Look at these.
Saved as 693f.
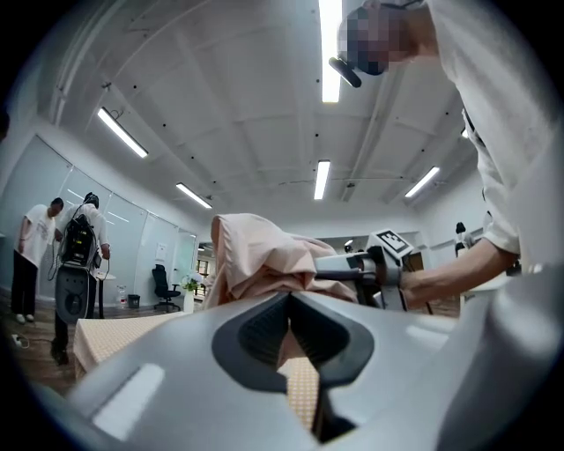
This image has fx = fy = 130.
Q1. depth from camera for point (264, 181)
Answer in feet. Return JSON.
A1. {"answer_ft": 12.3}

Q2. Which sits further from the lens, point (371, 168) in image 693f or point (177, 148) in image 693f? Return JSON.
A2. {"answer": "point (371, 168) in image 693f"}

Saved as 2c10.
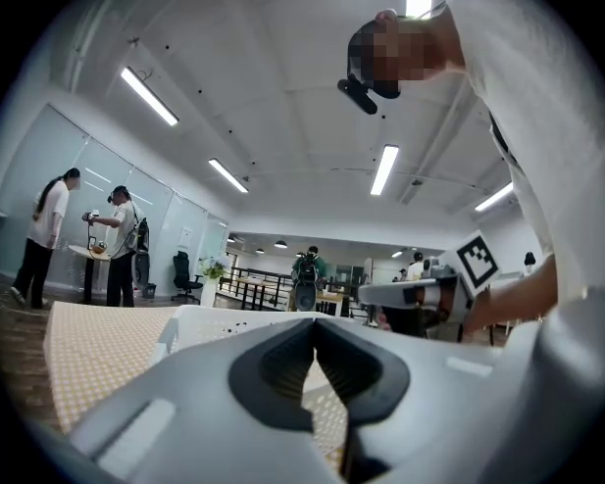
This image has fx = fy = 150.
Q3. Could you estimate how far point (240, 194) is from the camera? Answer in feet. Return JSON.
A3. {"answer_ft": 14.9}

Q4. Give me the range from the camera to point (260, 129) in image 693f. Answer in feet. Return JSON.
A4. {"answer_ft": 7.4}

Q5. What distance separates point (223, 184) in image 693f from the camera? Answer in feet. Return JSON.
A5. {"answer_ft": 12.4}

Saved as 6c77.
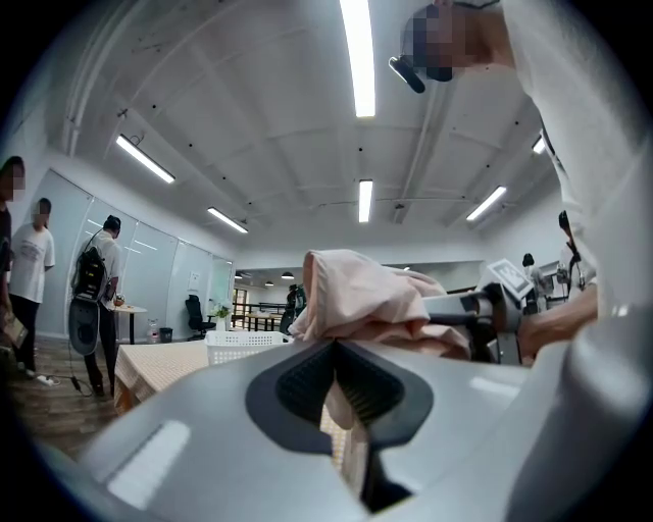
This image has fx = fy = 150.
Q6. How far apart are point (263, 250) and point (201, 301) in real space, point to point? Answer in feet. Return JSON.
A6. {"answer_ft": 7.5}

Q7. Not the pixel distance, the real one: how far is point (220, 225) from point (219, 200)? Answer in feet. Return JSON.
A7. {"answer_ft": 3.2}

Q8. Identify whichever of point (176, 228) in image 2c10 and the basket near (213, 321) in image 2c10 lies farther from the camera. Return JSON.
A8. {"answer": "point (176, 228) in image 2c10"}

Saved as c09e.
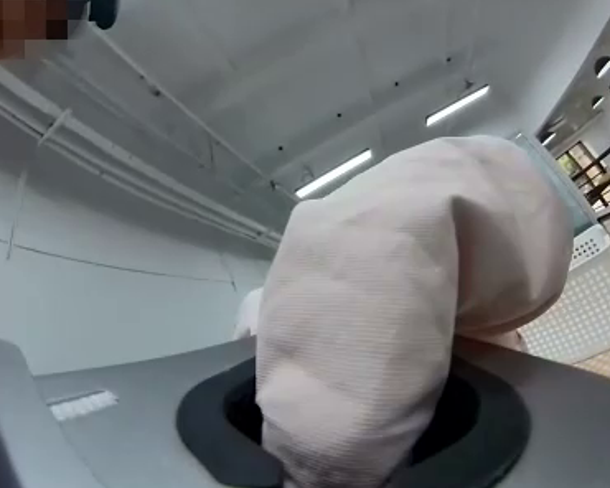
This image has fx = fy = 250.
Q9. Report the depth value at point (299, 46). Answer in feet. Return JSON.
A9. {"answer_ft": 7.3}

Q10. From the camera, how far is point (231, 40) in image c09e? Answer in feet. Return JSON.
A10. {"answer_ft": 6.4}

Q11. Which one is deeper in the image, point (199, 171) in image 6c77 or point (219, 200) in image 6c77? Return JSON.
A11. {"answer": "point (219, 200) in image 6c77"}

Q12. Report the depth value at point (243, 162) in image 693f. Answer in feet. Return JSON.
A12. {"answer_ft": 9.9}

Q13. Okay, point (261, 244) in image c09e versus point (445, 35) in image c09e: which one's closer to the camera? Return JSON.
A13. {"answer": "point (445, 35) in image c09e"}

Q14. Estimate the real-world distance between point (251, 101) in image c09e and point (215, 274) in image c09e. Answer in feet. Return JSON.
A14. {"answer_ft": 6.9}

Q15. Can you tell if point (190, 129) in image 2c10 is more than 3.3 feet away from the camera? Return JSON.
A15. {"answer": true}

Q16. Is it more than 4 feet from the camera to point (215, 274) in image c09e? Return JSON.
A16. {"answer": true}

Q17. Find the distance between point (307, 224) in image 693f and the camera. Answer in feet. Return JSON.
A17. {"answer_ft": 13.3}

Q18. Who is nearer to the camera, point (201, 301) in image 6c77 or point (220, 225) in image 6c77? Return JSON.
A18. {"answer": "point (201, 301) in image 6c77"}

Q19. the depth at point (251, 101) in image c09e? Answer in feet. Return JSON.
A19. {"answer_ft": 8.8}

